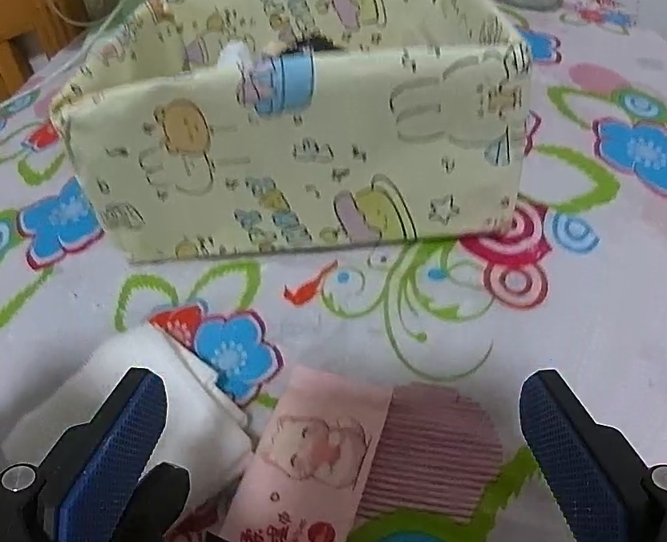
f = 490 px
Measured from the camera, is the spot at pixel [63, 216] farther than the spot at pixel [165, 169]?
Yep.
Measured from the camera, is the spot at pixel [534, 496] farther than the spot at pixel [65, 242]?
Nope.
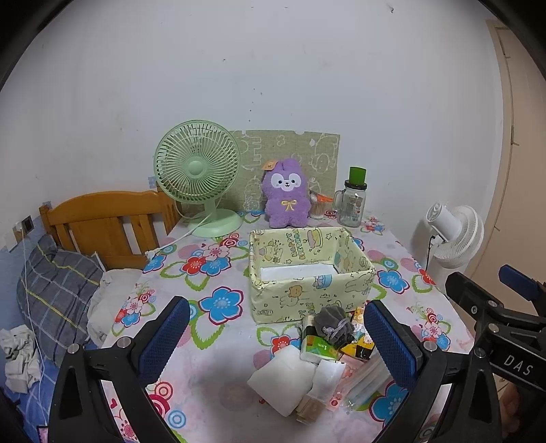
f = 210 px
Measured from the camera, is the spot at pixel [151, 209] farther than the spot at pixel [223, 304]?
Yep.
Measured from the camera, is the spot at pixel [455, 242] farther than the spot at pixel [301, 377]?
Yep.
